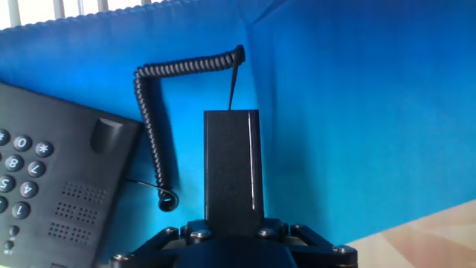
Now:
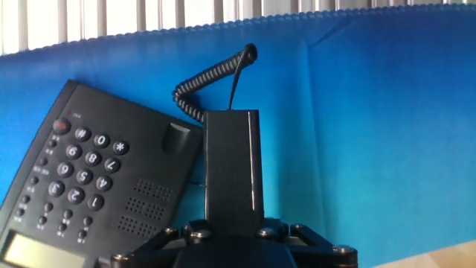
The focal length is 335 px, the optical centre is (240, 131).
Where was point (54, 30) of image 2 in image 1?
out of view
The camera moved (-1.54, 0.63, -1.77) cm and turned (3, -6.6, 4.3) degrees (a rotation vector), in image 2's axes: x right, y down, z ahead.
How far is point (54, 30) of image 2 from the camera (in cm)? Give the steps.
In image 1: out of view, so can't triangulate
Depth by eye ≈ 35.2 cm
